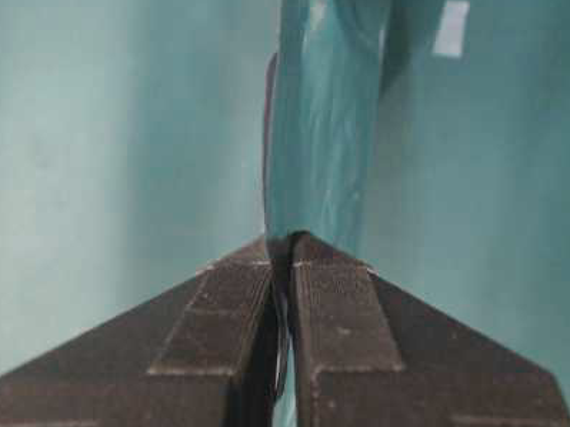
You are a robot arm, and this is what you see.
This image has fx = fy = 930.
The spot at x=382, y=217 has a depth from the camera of 0.329 m.
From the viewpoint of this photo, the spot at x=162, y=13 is 0.298 m away.
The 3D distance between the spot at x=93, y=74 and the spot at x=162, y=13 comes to 0.031 m.
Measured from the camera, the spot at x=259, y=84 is 0.309 m away.
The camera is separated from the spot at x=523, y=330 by 0.352 m.
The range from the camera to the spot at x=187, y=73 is 0.307 m.
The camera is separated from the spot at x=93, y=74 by 0.307 m.
